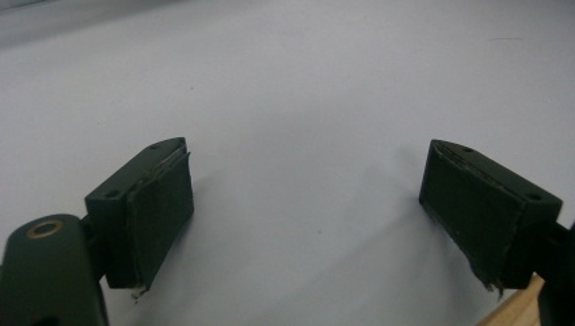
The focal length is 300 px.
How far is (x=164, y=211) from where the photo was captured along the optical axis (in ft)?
0.24

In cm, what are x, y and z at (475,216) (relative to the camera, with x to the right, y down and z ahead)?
(4.3, 1.2, 6.7)

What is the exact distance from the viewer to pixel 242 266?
9.1 centimetres

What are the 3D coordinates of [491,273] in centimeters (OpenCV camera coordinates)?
(4.4, 2.4, 6.4)

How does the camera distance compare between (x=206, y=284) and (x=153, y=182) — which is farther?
(x=206, y=284)

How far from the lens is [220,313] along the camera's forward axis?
8.4 centimetres

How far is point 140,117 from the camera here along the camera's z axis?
0.12 meters

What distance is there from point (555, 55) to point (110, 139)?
0.718ft

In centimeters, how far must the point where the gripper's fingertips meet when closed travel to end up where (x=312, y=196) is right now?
1.7

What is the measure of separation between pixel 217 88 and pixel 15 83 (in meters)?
0.09

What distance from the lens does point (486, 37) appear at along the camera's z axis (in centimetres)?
16.1

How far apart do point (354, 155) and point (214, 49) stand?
0.09 metres

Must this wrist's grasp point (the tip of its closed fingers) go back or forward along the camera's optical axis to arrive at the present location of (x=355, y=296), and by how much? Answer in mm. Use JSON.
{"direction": "back", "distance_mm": 20}

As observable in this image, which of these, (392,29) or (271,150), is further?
(392,29)

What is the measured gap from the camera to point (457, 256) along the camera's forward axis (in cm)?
9.4

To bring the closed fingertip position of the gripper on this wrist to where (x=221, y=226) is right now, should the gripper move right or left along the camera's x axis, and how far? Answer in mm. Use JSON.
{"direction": "left", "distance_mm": 27}

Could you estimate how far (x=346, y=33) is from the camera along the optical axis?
0.16 metres

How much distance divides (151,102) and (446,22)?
0.17m

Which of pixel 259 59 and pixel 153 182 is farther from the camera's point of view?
pixel 259 59

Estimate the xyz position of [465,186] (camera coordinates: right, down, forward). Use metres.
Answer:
(0.042, 0.006, 0.070)

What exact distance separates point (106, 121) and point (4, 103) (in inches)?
1.89

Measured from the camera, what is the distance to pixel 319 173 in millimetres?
111

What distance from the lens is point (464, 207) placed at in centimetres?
7.1

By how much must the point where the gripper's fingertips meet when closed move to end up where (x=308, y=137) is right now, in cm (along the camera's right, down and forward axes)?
(0.4, -0.6, 1.2)

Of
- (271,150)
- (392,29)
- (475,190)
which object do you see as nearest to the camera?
(475,190)

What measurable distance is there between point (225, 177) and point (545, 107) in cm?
14.4

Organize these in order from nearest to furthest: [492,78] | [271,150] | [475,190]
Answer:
[475,190] → [271,150] → [492,78]
